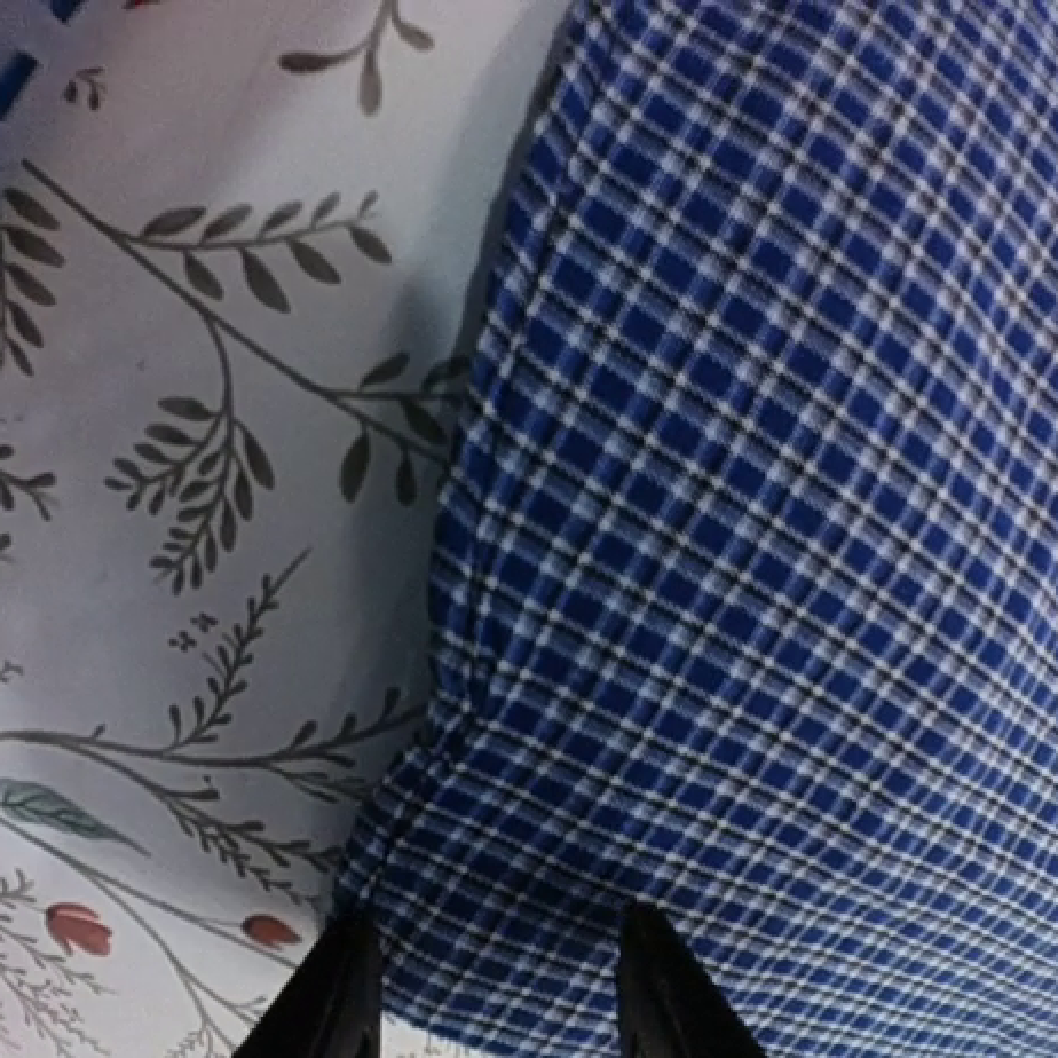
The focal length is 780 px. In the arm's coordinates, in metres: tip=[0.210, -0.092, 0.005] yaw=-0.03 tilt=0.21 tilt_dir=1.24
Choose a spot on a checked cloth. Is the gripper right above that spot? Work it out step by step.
Checked cloth: at (834, 573)
Where the gripper would land: (496, 925)
Error right in the picture ≈ 0.041 m
Error up in the picture ≈ 0.048 m
Picture right, in the arm's axes = (cos(yaw), sin(yaw)) = (cos(-0.03), sin(-0.03)) = (1.000, -0.030)
Picture up, in the arm's axes = (-sin(yaw), cos(yaw)) = (0.030, 1.000)
Move = error right · picture right + error up · picture up = 0.041 · (1.000, -0.030) + 0.048 · (0.030, 1.000) = (0.042, 0.047) m
New position = tip + move = (0.210, -0.092) + (0.042, 0.047) = (0.252, -0.045) m
Distance to move = √(0.042² + 0.047²) = 0.063 m
Lined up (within 0.02 m)? 0.063 ≥ 0.02, so no
